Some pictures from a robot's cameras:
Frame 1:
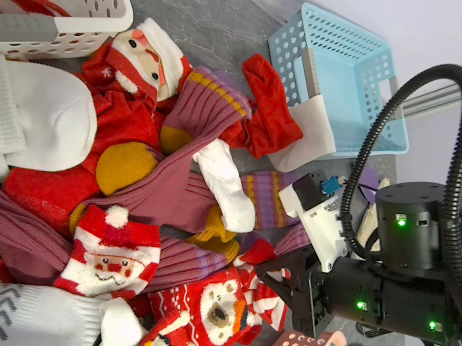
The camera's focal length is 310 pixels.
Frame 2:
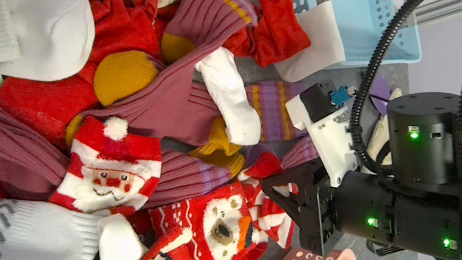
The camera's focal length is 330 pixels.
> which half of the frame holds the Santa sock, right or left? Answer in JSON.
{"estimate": "left"}
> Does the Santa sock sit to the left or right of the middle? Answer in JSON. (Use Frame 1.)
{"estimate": "left"}
